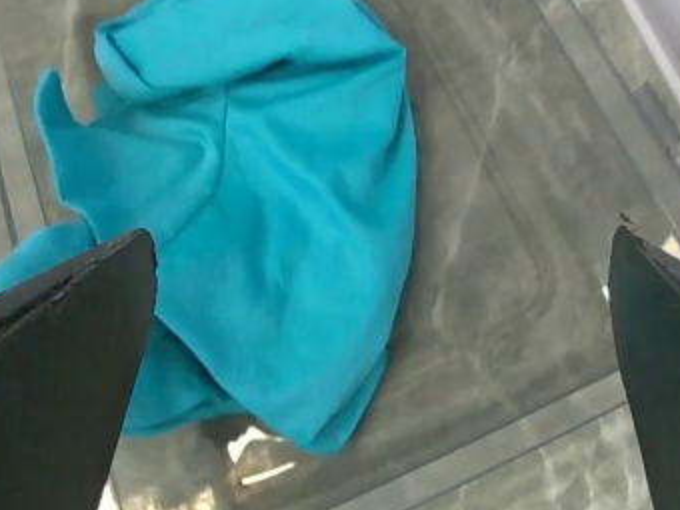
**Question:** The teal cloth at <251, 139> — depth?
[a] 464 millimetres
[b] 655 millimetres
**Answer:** [a] 464 millimetres

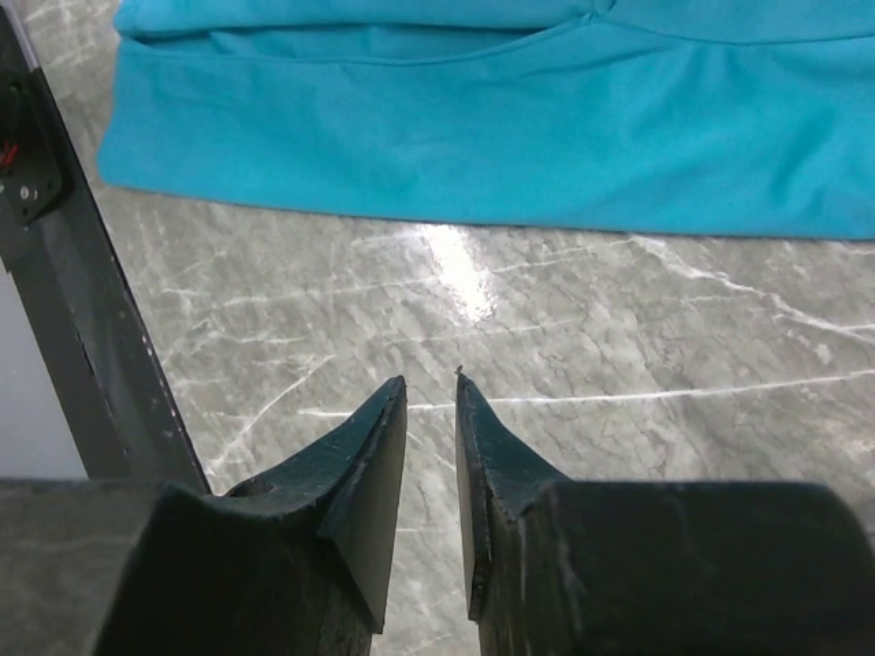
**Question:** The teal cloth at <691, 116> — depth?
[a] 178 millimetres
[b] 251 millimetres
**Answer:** [b] 251 millimetres

